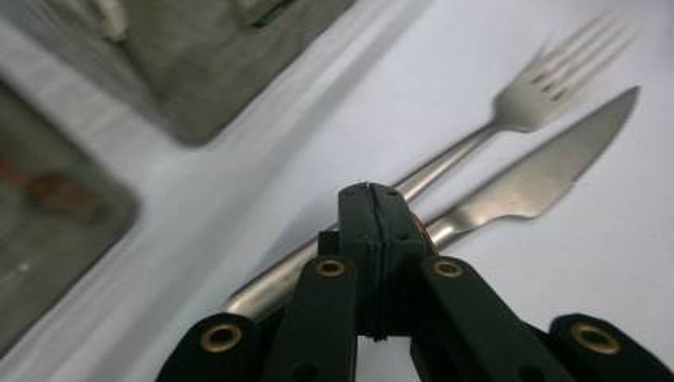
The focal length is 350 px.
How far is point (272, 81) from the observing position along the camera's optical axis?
0.147 metres

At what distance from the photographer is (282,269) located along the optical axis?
0.379 feet

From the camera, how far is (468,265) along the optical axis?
0.072m

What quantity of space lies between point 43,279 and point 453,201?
0.438 ft

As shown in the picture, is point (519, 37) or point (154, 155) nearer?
point (154, 155)

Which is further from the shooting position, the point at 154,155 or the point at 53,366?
the point at 154,155

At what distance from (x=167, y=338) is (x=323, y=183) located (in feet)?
0.236

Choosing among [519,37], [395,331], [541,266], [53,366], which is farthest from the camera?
[519,37]

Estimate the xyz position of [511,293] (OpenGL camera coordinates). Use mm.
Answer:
(61, -36, -120)

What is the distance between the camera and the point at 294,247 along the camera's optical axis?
0.120m

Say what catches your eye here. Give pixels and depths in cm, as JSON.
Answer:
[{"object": "serrated knife", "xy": [549, 171], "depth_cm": 13.8}, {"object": "fork", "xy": [525, 99], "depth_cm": 15.3}]

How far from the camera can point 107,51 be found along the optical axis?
9.6cm

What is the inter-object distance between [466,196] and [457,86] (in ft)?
0.180

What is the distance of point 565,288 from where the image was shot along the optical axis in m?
0.122

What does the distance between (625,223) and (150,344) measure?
0.579ft

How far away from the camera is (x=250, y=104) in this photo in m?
0.142

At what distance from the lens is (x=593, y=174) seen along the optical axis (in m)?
0.142

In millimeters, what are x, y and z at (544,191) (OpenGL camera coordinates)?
(82, 0, -135)
